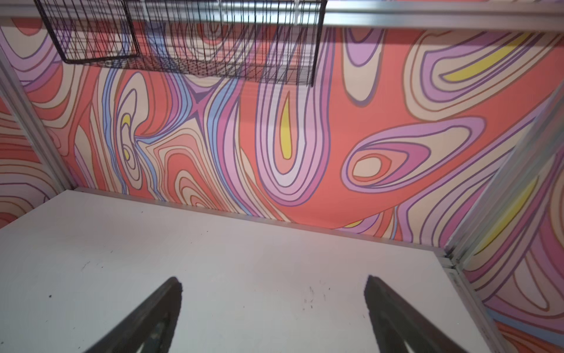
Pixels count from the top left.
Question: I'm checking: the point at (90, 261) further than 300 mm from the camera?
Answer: Yes.

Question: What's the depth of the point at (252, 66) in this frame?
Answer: 41.9 cm.

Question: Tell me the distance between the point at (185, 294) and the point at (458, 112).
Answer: 63.2 cm.

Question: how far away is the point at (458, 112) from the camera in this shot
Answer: 38.0 cm.

